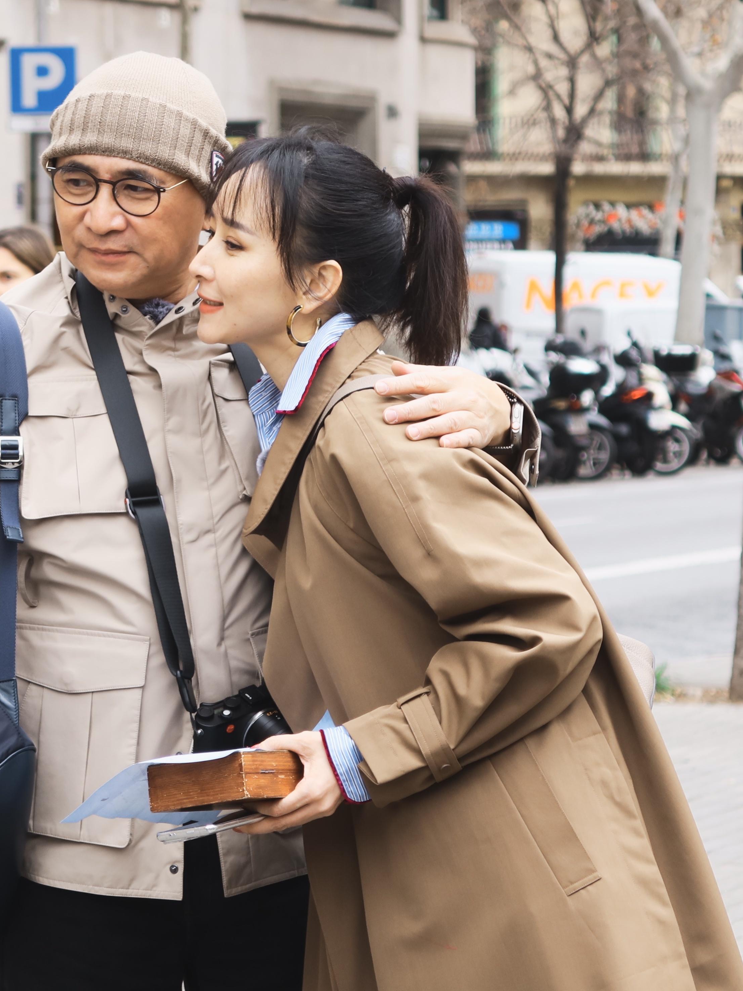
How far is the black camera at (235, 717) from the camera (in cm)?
266.4
